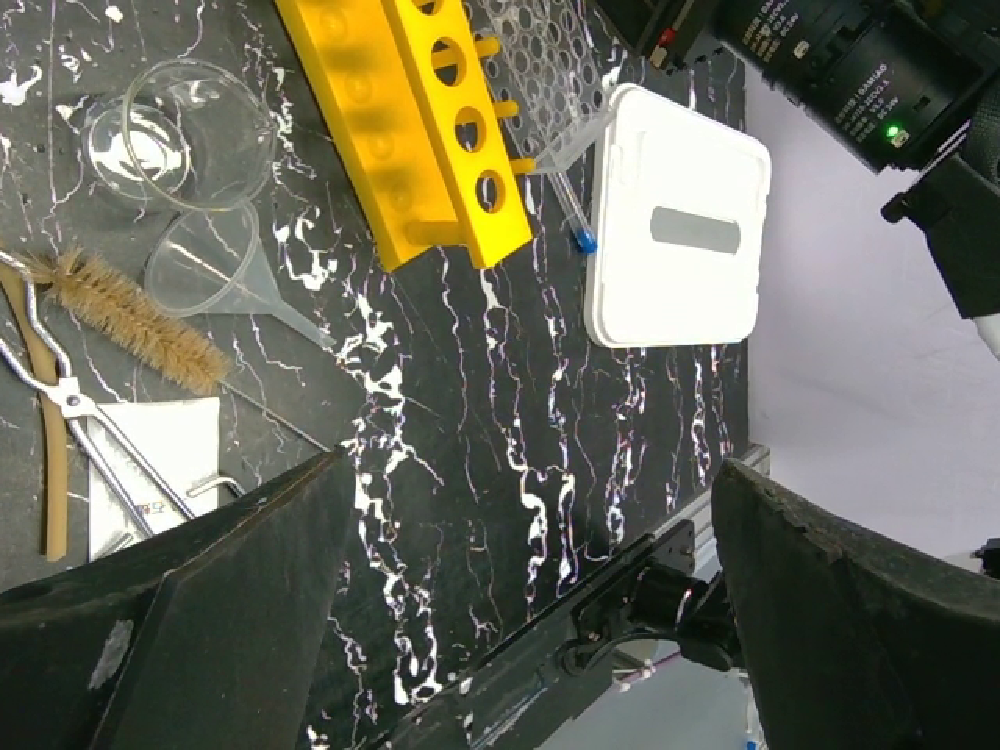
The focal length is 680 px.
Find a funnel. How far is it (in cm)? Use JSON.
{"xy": [207, 269], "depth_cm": 33.4}
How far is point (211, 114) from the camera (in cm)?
32.5
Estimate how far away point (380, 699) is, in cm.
45.8
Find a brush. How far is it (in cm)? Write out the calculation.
Position in the image: (105, 300)
Edges: (111, 340), (144, 293)
Apparent span = √((144 − 111)² + (340 − 293)²) = 57 px
Real span ≈ 2.5 cm
Distance = focal length × real span ÷ apparent span = 680 × 2.5 ÷ 57 = 29.8 cm
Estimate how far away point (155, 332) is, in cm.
30.5
